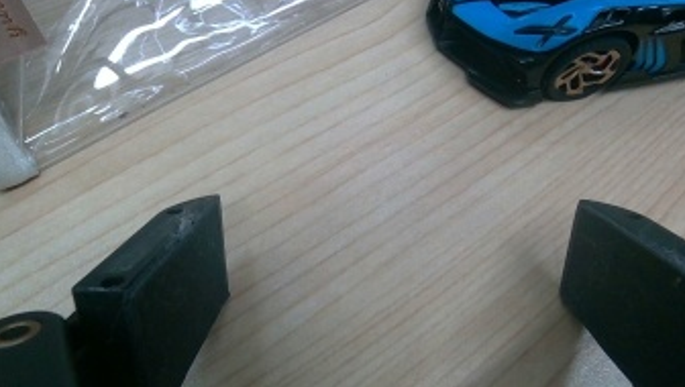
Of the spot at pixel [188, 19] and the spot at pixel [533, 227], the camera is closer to the spot at pixel [533, 227].
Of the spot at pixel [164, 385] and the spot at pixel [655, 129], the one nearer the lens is the spot at pixel [164, 385].
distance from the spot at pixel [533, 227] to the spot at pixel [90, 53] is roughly 13.9 cm
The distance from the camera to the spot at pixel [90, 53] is 14.1 cm.
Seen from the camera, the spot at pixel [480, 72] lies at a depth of 12.6 cm.
